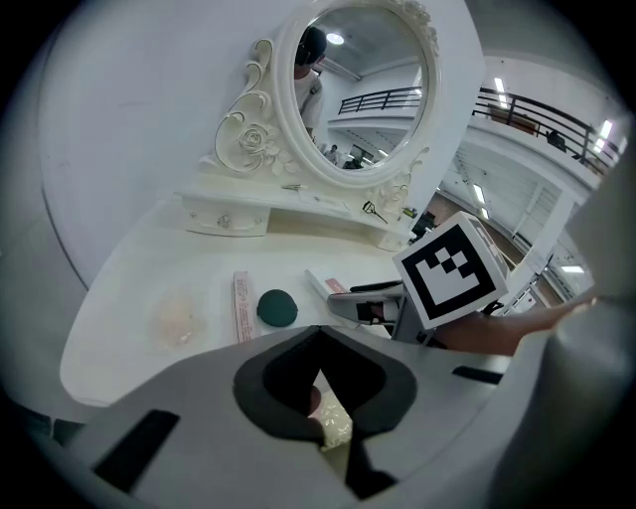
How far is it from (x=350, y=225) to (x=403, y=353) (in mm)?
508

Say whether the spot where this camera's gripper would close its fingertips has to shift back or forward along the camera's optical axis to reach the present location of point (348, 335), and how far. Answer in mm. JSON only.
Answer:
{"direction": "back", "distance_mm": 22}

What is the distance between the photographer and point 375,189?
48.1 cm

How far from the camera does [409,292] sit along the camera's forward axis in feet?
0.34

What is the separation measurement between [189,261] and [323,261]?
0.846 feet

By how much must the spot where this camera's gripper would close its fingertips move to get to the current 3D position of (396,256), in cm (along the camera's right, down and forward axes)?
(5.5, -5.1, 0.4)

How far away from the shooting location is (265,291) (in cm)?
21.7

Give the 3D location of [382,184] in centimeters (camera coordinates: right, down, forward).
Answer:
(22.3, -24.2, 47.5)

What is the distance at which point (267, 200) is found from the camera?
26.7cm

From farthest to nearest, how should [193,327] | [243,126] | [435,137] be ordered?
[435,137]
[243,126]
[193,327]

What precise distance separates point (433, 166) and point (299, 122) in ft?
1.97

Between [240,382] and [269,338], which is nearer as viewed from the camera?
[240,382]

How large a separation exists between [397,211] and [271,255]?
21.69 inches

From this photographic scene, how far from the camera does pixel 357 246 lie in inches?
18.39

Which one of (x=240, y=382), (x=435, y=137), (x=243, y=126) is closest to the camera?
(x=240, y=382)

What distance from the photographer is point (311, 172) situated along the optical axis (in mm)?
372

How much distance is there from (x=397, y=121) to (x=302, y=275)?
15.575 feet

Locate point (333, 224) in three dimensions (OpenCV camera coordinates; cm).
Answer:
(5.2, -10.2, 51.3)

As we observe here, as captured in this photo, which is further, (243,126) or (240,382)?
(243,126)

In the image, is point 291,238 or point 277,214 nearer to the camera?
point 291,238

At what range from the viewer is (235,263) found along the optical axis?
0.24 m

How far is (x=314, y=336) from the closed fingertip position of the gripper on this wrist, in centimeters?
2.0

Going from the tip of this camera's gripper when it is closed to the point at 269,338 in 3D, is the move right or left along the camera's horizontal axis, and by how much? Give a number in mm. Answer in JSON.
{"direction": "left", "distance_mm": 39}

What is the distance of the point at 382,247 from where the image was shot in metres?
0.52

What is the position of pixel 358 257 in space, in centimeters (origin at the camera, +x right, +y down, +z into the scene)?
(11.0, 1.2, 40.6)

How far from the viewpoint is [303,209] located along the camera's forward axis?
1.018 feet

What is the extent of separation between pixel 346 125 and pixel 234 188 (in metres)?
6.20
